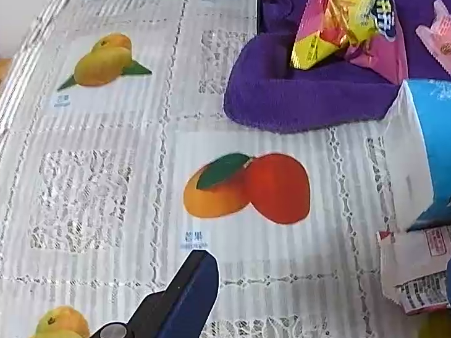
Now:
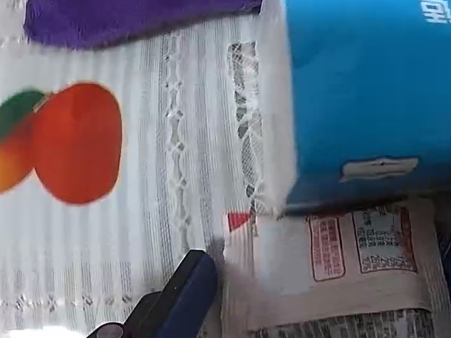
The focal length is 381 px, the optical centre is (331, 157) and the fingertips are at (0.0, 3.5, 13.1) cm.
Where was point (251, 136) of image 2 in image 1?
[384, 190]
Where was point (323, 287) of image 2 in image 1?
[435, 259]
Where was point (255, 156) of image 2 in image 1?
[387, 201]
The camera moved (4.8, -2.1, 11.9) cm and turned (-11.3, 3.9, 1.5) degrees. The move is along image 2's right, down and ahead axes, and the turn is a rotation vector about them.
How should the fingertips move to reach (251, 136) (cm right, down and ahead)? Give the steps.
Match in image 1: (384, 190)
Lens distortion: small
Corrected for the turn = (384, 190) rotated by (11.3, -3.9, -1.5) degrees = (358, 114)
Disparity in x = 358 − 251 = 107 px
Pixels from centre = 358 − 331 = 27 px
Depth = (focal length × move right − pixels from centre × move ahead) / disparity = (381 × 4.8 − 27 × 11.9) / 107 = (1828.8 − 321.3) / 107 = 1507.5 / 107 = 14.1 cm
Right of the camera = (x − centre x) × depth / focal length = (251 − 331) × 14.1 / 381 = -3.0 cm
Down from the camera = (y − centre y) × depth / focal length = (136 − 157) × 14.1 / 381 = -0.8 cm
From the fingertips = (right, down, depth) − fingertips = (-3.0, -0.8, 14.1) − (0.0, 3.5, 13.1) = (-3.0, -4.3, 1.0) cm
Between the fingers? no
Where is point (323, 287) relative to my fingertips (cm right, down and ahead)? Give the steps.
Match in image 1: (435, 259)
Lens distortion: small
Corrected for the turn = (435, 259) rotated by (11.3, -3.9, -1.5) degrees = (406, 178)
Disparity in y = 178 − 287 = -109 px
Pixels from centre = 178 − 157 = 21 px
Depth = (focal length × move down − pixels from centre × move ahead) / disparity = (381 × (-2.1) − 21 × 11.9) / (-109) = (-800.1 − 249.9) / (-109) = -1050 / (-109) = 9.6 cm
Right of the camera = (x − centre x) × depth / focal length = (323 − 331) × 9.6 / 381 = -0.2 cm
Down from the camera = (y − centre y) × depth / focal length = (287 − 157) × 9.6 / 381 = 3.3 cm
From the fingertips = (right, down, depth) − fingertips = (-0.2, 3.3, 9.6) − (0.0, 3.5, 13.1) = (-0.2, -0.2, -3.5) cm
Between the fingers? maybe
